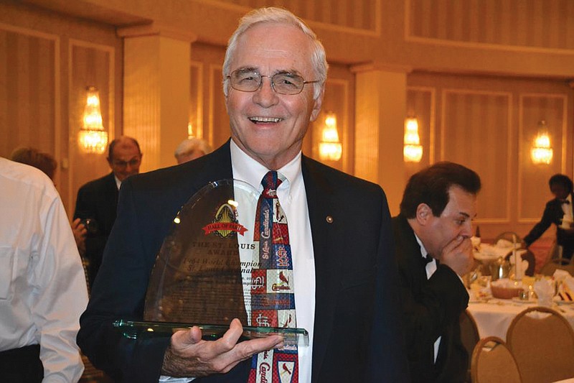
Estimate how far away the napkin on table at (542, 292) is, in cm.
481.6
